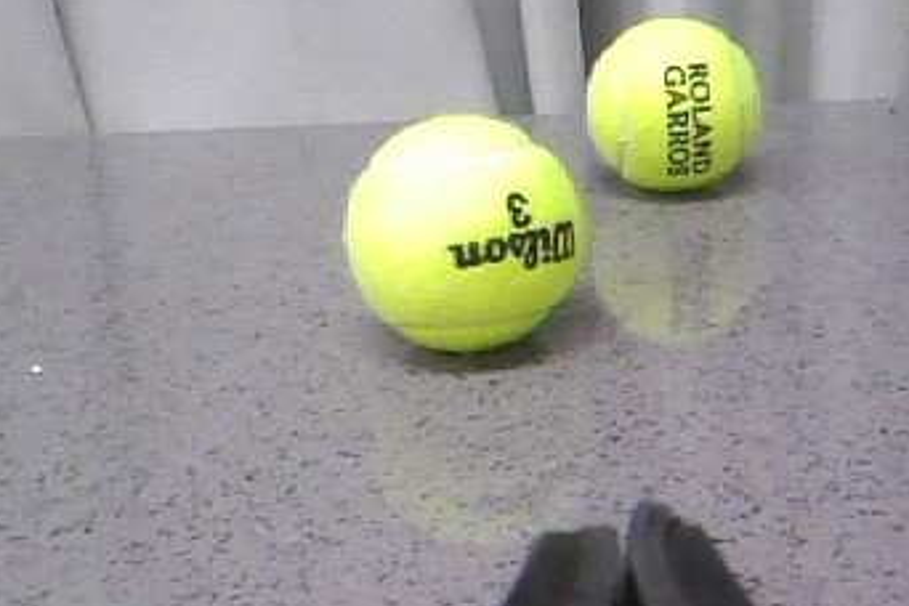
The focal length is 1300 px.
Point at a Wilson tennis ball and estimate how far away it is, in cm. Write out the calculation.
Position in the image: (463, 235)
Endpoints: (344, 233), (588, 233)
Apparent size = 588 − 344 = 244 px
Real size ≈ 6.8 cm
Distance from the camera = focal length × real size ÷ apparent size = 1300 × 6.8 ÷ 244 = 36.2 cm
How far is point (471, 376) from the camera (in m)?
0.368
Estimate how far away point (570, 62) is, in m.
0.641
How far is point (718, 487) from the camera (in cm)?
30.6
